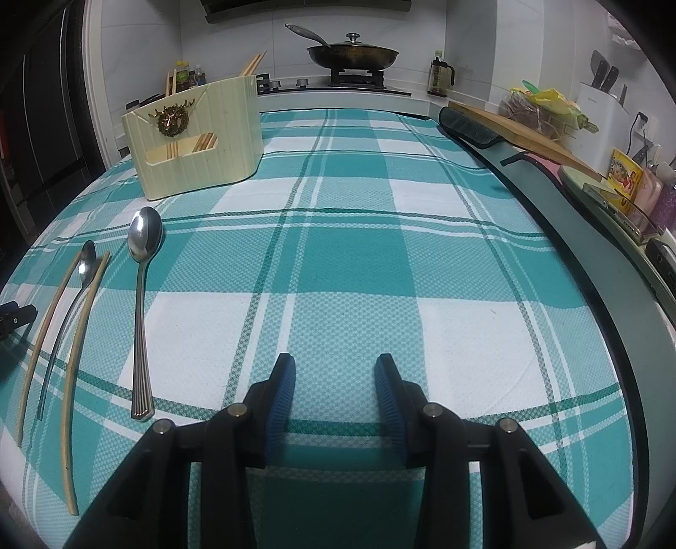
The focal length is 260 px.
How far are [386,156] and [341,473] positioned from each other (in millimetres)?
353

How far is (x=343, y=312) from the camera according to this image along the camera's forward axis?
5.83 inches

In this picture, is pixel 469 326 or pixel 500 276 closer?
pixel 469 326

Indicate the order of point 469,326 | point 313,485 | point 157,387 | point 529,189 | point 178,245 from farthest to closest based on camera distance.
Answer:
1. point 529,189
2. point 178,245
3. point 469,326
4. point 157,387
5. point 313,485

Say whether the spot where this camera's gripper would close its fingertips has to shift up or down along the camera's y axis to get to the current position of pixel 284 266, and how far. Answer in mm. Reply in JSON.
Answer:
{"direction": "up", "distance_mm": 54}

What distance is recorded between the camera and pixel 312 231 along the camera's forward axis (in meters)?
0.20

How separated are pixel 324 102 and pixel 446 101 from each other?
421 millimetres

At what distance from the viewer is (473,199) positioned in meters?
0.25

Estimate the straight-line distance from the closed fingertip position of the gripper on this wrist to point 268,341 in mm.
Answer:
38

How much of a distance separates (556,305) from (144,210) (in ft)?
1.22

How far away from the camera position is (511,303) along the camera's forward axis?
0.15 metres

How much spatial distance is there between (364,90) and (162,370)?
0.83 metres

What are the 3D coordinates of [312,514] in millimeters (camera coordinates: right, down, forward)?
(-9, 93, 78)

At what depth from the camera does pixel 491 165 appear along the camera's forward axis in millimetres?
316

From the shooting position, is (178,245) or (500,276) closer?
(500,276)

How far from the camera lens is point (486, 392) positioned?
112 mm

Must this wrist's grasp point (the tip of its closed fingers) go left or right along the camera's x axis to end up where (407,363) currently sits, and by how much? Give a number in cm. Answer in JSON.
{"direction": "right", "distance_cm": 3.7}

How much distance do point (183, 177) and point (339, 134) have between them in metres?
0.28

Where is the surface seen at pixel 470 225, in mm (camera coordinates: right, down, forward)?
(127, -62, 211)

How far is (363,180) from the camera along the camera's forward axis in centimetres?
26.4

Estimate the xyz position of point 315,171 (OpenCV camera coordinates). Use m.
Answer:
(-0.021, -0.141, 0.281)

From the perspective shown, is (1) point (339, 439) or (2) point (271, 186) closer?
(1) point (339, 439)

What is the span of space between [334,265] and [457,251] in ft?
0.32

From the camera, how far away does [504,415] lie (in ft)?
0.33

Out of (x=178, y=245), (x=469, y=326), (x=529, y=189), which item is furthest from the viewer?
(x=529, y=189)

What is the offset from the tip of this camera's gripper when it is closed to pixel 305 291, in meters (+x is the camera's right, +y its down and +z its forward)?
(-0.018, -0.037, 0.030)

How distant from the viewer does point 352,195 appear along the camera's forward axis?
241mm
